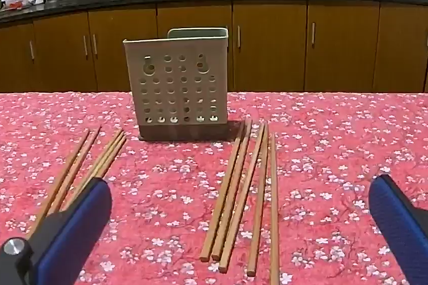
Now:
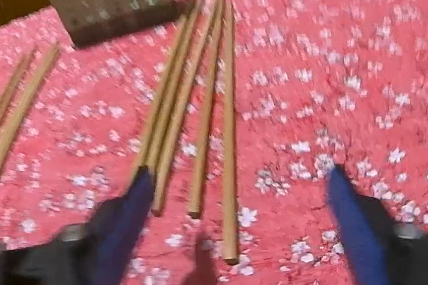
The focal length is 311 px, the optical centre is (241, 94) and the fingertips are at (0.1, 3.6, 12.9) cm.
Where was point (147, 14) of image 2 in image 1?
[208, 129]
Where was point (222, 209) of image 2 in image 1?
[269, 272]
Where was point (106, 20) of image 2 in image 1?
[174, 125]
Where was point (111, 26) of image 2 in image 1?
[177, 131]
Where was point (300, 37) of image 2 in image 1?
[325, 168]
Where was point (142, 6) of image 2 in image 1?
[206, 122]
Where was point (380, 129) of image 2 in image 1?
[374, 234]
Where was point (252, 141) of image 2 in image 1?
[290, 235]
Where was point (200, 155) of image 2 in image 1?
[254, 239]
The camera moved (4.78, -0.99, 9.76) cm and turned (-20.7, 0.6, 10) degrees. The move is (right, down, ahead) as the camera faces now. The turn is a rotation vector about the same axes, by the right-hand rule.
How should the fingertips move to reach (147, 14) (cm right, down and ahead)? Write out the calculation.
Same point in image 1: (208, 129)
Lens distortion: too large to triangulate
Estimated depth ≈ 31.5 cm
Right of the camera ≈ -10.1 cm
Down from the camera ≈ -8.6 cm
From the fingertips = (right, down, depth) − fingertips = (-10.1, -8.6, 31.5) − (0.1, 3.6, 12.9) = (-10.2, -12.2, 18.6) cm
Would the fingertips close on that exact spot? no
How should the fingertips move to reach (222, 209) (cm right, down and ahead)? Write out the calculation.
Same point in image 1: (269, 272)
Lens distortion: too large to triangulate
Estimated depth ≈ 15.9 cm
Right of the camera ≈ -1.1 cm
Down from the camera ≈ 6.2 cm
From the fingertips = (right, down, depth) − fingertips = (-1.1, 6.2, 15.9) − (0.1, 3.6, 12.9) = (-1.2, 2.6, 3.0) cm
Would the fingertips close on that exact spot? no
